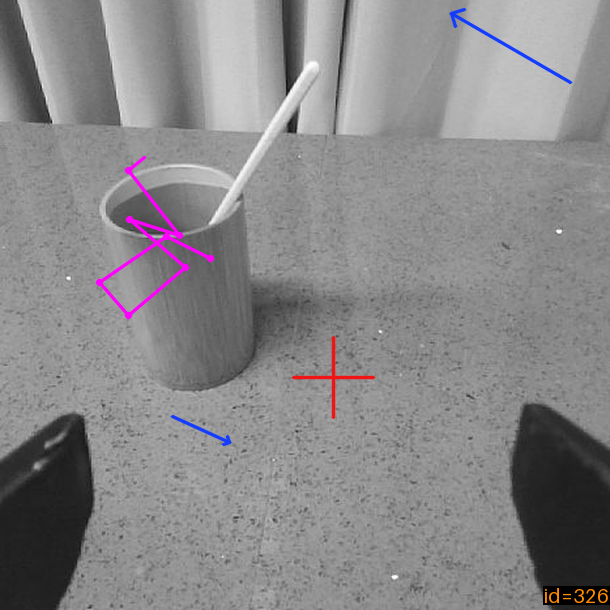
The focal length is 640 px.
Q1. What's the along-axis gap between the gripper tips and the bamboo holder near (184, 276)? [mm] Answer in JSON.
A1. {"estimate_mm": 242}

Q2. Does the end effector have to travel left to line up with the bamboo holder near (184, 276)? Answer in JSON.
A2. {"estimate": true}

